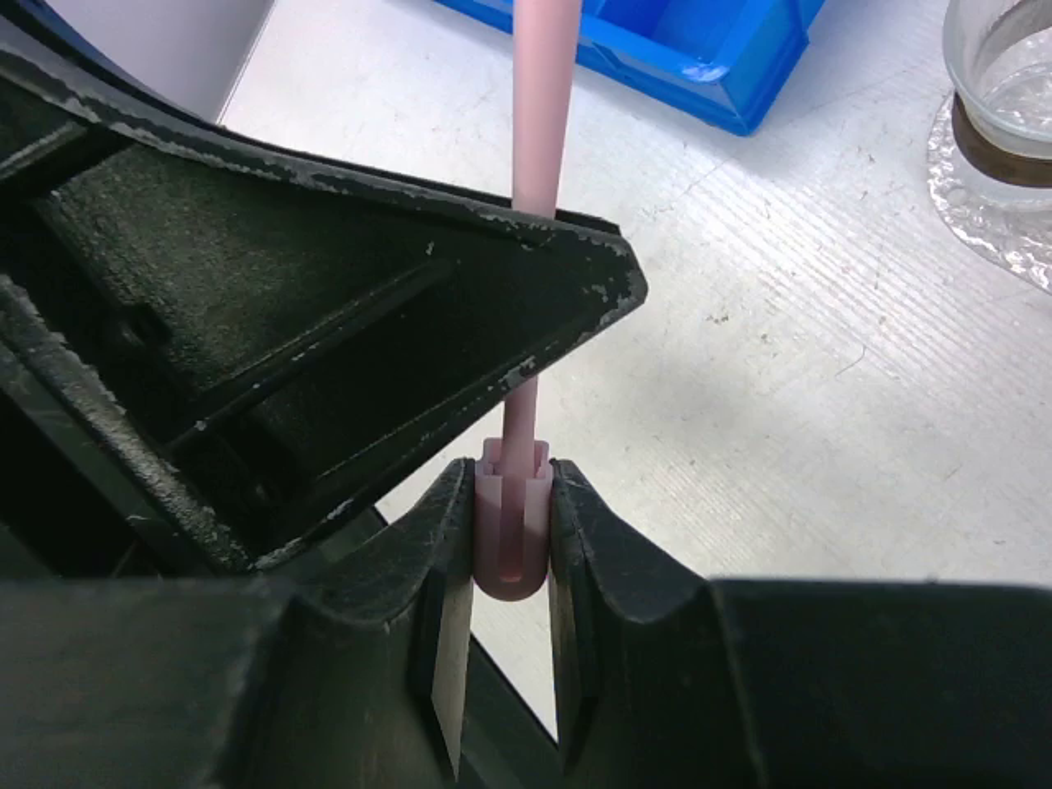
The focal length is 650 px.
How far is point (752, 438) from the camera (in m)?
0.351
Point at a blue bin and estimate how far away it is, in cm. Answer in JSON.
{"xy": [714, 64], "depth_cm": 27.7}
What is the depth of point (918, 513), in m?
0.312
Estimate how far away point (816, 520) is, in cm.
33.5
